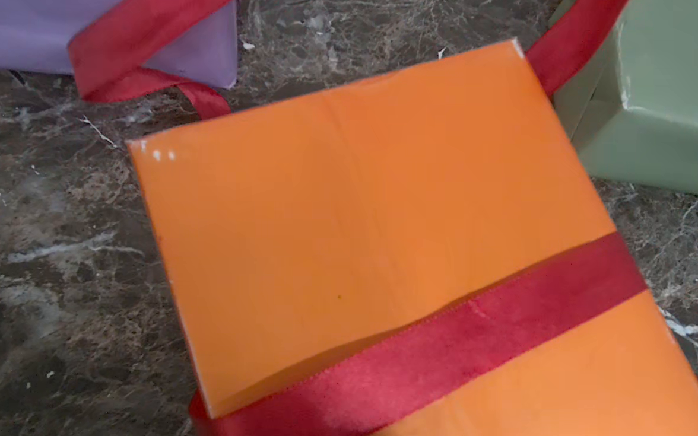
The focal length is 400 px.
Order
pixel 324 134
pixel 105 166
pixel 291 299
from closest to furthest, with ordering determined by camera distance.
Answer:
pixel 291 299
pixel 324 134
pixel 105 166

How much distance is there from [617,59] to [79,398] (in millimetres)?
340

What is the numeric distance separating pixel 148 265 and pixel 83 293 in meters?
0.032

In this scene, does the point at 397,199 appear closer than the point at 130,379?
Yes

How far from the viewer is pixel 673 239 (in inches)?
11.12

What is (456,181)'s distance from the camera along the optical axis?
131 millimetres

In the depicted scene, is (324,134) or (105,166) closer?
(324,134)

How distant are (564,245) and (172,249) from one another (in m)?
0.120

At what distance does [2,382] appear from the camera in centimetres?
18.0

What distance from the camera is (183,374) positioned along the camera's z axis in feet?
0.634

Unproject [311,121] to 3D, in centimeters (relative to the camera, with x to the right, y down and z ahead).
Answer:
(-1.1, -2.7, 13.0)

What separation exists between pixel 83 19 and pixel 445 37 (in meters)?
0.229

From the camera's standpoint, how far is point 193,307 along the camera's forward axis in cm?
10.3

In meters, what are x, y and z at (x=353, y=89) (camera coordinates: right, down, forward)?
(0.002, -0.038, 0.137)

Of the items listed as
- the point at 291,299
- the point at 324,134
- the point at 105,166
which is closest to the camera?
the point at 291,299

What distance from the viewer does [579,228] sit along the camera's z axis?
133mm

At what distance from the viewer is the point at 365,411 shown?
0.098m

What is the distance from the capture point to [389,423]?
98 millimetres

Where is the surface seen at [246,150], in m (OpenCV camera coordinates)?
(-0.030, -0.018, 0.122)

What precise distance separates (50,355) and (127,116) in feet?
0.420

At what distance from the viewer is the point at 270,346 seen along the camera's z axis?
3.99 inches

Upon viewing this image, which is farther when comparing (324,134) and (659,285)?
(659,285)

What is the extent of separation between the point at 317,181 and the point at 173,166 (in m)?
0.040
